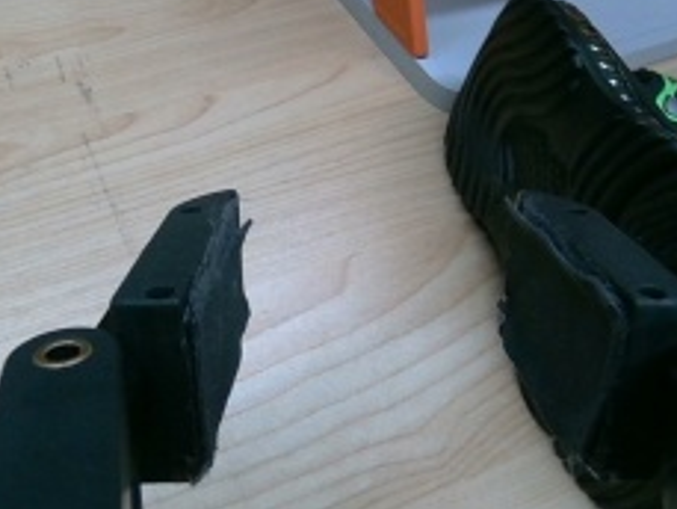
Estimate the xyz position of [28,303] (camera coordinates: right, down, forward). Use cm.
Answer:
(-10.0, 1.6, 20.4)

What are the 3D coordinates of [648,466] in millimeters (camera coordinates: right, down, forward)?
(40, 27, 83)

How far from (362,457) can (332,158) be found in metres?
0.122

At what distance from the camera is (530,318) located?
98mm

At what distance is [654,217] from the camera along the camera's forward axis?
161 millimetres

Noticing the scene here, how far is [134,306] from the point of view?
0.254ft

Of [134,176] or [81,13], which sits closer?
[134,176]

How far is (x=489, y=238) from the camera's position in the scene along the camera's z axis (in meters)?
0.242

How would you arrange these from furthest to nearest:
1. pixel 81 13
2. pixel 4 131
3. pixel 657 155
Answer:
pixel 81 13
pixel 4 131
pixel 657 155

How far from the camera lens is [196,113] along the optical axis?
10.46 inches

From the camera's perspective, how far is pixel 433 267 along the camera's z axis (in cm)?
23.4

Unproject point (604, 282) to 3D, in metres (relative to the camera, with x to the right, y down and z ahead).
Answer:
(0.034, 0.004, 0.082)

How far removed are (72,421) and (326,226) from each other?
0.585 feet

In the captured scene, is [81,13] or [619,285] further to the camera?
[81,13]

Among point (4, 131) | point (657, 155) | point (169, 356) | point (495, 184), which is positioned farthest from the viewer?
point (4, 131)

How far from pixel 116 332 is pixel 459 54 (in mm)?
254

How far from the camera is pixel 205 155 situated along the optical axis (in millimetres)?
252

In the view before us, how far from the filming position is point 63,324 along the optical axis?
201mm

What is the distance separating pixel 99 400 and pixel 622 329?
0.060 m

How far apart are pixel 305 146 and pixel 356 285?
69mm

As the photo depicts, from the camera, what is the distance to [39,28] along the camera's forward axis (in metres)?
0.286

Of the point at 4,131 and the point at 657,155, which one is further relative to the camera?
the point at 4,131
